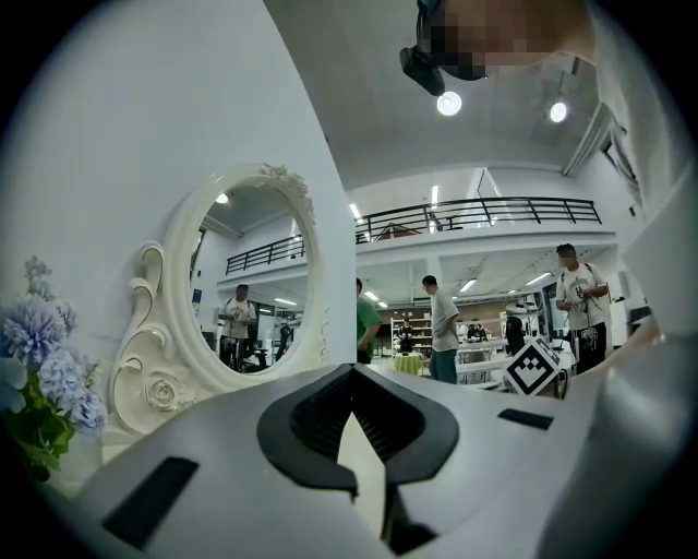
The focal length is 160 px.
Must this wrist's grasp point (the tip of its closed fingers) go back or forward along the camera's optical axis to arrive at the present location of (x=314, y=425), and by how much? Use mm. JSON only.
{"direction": "back", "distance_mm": 43}

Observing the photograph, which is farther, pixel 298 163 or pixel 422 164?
pixel 422 164

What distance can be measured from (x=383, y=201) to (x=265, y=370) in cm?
517.2

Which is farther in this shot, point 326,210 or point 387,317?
point 387,317

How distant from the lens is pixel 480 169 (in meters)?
3.224

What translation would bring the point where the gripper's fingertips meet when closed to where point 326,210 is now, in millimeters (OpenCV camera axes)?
(-127, -433, 751)

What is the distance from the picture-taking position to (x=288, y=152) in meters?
0.560

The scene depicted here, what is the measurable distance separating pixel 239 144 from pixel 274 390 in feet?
1.885

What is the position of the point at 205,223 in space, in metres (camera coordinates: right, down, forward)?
(-0.297, -0.116, 0.269)

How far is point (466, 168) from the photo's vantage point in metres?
3.317

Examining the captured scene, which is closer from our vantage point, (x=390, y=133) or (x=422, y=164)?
(x=390, y=133)

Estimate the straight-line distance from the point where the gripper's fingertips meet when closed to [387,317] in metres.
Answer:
6.264

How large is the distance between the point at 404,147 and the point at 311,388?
474.9cm

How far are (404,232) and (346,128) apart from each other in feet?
9.172

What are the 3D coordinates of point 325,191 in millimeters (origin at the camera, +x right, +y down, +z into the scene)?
(-131, -504, 877)

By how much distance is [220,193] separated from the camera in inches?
11.25

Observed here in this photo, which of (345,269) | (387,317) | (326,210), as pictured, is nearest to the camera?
(326,210)

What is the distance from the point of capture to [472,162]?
3.116m

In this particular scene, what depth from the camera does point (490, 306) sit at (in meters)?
4.277

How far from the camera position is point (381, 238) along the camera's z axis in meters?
3.523

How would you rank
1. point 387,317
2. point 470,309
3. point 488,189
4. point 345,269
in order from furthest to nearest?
1. point 387,317
2. point 470,309
3. point 488,189
4. point 345,269

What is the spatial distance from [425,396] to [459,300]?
5.884 metres

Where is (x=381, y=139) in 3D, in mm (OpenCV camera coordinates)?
(778, -3314, 3165)

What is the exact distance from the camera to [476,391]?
2.33 inches

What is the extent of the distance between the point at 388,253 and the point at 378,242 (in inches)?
11.91

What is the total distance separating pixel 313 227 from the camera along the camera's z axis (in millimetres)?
647

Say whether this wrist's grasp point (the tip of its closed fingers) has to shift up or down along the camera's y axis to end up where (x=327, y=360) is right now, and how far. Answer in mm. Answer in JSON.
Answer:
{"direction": "down", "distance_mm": 289}
